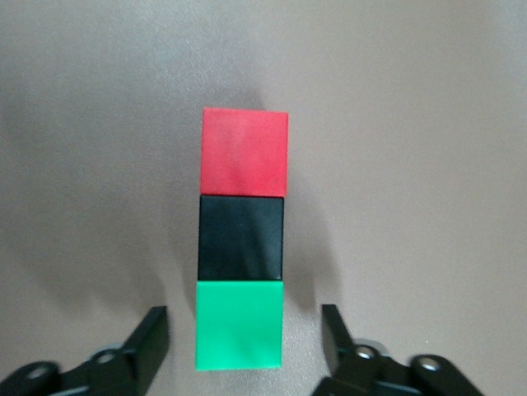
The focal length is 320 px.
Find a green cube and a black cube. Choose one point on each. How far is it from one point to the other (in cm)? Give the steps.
Green cube: pixel (240, 326), depth: about 12.0 cm
Black cube: pixel (240, 238), depth: about 12.3 cm
Offset across the image: about 3.3 cm
Depth offset = 12.3 - 12.0 = 0.3 cm
Distance = sqrt(offset across the image^2 + depth offset^2) = sqrt(3.3^2 + 0.3^2) = 3.3 cm
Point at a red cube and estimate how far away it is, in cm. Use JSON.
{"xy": [245, 151], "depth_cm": 12.4}
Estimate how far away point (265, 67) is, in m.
0.167
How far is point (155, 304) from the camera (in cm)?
15.7
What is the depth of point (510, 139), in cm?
18.5
